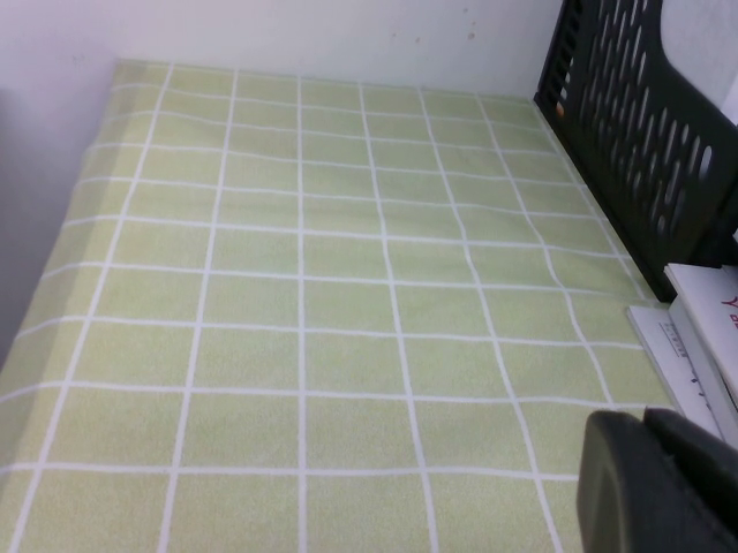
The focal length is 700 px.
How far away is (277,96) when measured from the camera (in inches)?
20.89

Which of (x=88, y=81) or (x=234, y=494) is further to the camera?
(x=88, y=81)

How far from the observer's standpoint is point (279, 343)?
0.325 m

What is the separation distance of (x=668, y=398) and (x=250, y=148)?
0.293 metres

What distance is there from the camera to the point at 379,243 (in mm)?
400

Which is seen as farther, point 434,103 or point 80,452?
point 434,103

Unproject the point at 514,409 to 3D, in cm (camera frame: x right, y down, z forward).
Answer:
(6.5, 5.7, 31.5)

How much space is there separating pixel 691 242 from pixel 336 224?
0.634 ft

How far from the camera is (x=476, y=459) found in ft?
0.952

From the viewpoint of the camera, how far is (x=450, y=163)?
0.490m

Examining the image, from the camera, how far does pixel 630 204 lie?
43.7 centimetres

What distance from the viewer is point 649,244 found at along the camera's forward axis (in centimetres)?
41.2

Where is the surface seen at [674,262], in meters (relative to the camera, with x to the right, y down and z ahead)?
(0.166, -0.012, 0.387)

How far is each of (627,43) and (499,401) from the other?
0.268 m

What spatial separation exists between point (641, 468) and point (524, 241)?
34.1cm

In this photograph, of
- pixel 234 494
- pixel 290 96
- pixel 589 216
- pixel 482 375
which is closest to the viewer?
pixel 234 494

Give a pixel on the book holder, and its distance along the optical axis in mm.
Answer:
[646, 128], 425 mm

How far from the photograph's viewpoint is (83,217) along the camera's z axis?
38.3cm
